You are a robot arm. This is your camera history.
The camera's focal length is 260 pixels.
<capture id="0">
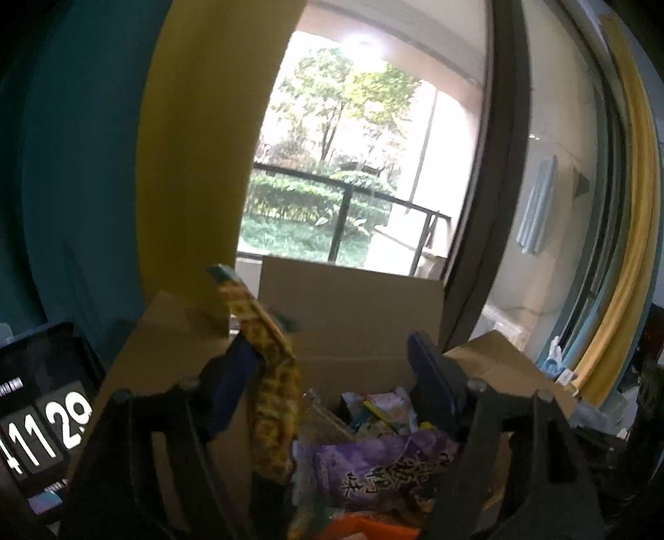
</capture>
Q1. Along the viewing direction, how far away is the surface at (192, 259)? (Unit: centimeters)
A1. 18.0

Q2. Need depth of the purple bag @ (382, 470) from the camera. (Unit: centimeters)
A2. 18.8

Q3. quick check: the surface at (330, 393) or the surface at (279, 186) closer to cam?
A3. surface at (330, 393)

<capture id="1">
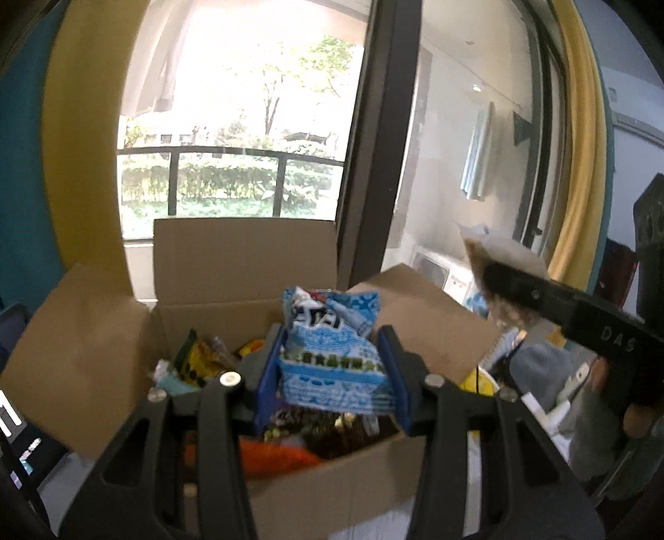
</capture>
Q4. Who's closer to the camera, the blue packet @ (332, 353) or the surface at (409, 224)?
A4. blue packet @ (332, 353)

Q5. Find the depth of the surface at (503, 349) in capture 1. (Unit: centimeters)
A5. 38.4

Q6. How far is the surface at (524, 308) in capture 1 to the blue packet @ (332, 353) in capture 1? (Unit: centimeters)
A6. 11.6

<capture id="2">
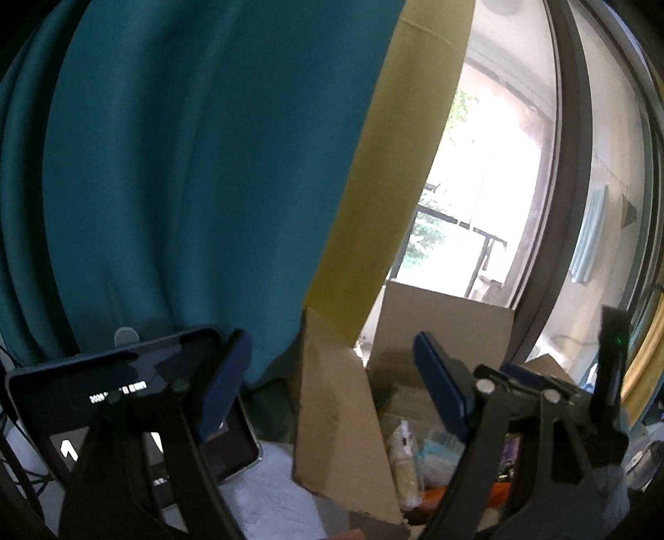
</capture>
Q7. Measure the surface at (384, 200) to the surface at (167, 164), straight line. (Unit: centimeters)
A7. 17.7

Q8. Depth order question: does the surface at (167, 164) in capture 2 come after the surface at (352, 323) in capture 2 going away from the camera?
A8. nope

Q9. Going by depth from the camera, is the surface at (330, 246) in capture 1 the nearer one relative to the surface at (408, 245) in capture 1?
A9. yep

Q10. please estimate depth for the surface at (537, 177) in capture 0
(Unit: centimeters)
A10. 125.3

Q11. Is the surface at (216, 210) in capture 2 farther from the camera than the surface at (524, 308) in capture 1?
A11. yep

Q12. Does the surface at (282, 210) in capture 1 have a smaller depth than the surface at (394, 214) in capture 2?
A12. nope

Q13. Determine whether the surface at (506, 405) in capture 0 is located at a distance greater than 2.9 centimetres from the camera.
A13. yep

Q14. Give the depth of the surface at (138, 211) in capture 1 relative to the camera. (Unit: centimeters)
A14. 130.7

